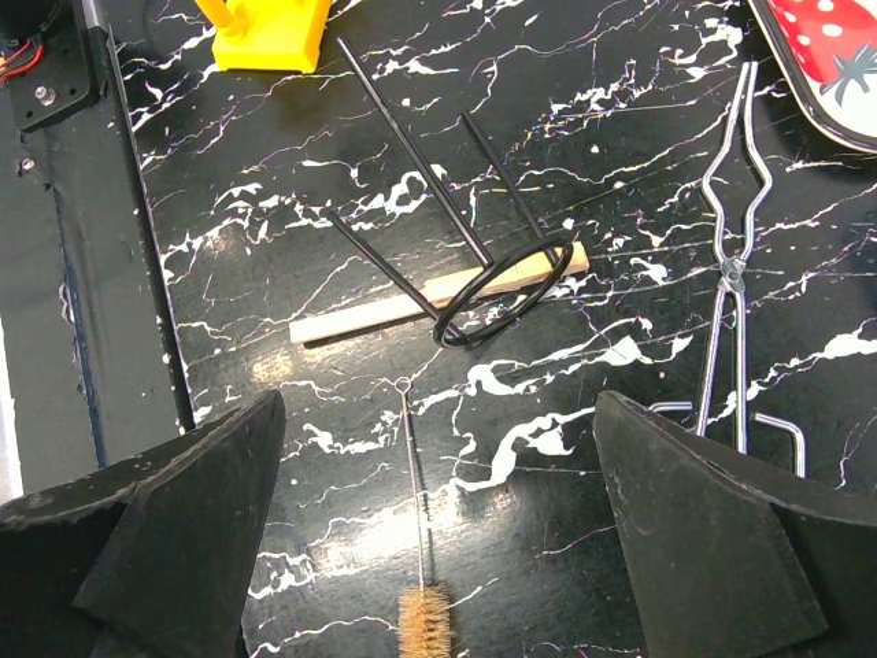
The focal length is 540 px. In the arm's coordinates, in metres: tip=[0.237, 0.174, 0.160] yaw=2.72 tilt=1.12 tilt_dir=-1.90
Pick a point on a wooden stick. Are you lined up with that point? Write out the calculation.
Wooden stick: at (346, 321)
Where the gripper would land if lowered straight down: (493, 435)
Gap right in the image: about -0.083 m
Gap up in the image: about 0.068 m
Image right, in the arm's axes = (cos(yaw), sin(yaw)) = (cos(2.72), sin(2.72)) = (-0.912, 0.409)
Image up, in the arm's axes = (-sin(yaw), cos(yaw)) = (-0.409, -0.912)
Move = gap right * image right + gap up * image up = -0.083 * (-0.912, 0.409) + 0.068 * (-0.409, -0.912) = (0.048, -0.096) m
Goal = tip + move = (0.237, 0.174) + (0.048, -0.096) = (0.285, 0.078) m
Length of the move = sqrt(0.048^2 + (-0.096)^2) = 0.107 m
Lined up (within 0.02 m)? 0.107 >= 0.02, so no
